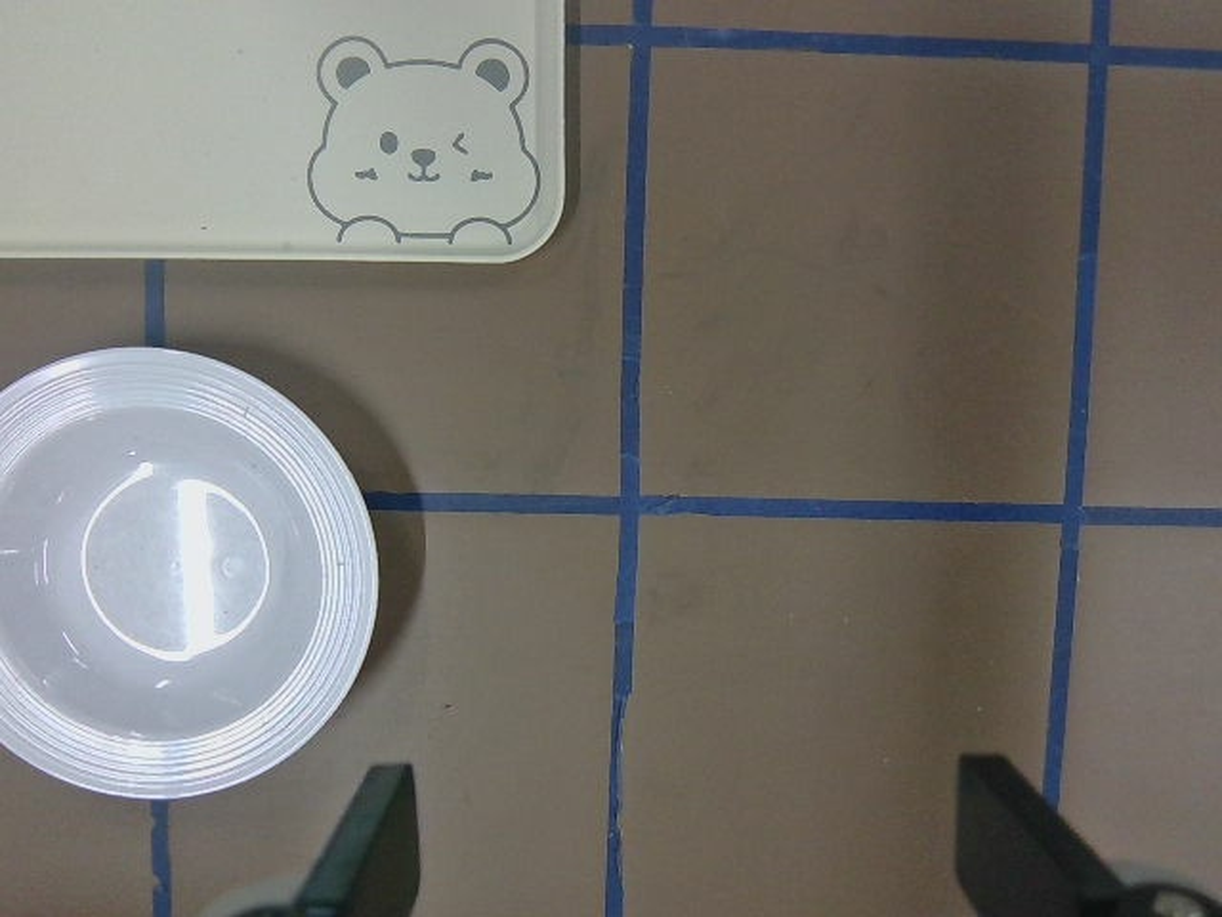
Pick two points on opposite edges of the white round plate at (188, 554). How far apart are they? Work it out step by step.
Actual size ~ 22.3 cm
Opposite edges: (189, 354), (189, 795)
Size in the image = 795 - 354 = 441 px
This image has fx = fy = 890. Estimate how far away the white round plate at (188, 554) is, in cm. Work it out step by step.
Depth = focal length * actual size / size in the image = 890 * 22.3 / 441 = 45.0 cm
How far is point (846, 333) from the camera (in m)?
0.465
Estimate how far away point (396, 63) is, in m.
0.442
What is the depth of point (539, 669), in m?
0.476
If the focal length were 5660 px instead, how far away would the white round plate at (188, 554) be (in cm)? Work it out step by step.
Depth = focal length * actual size / size in the image = 5660 * 22.3 / 441 = 286.2 cm
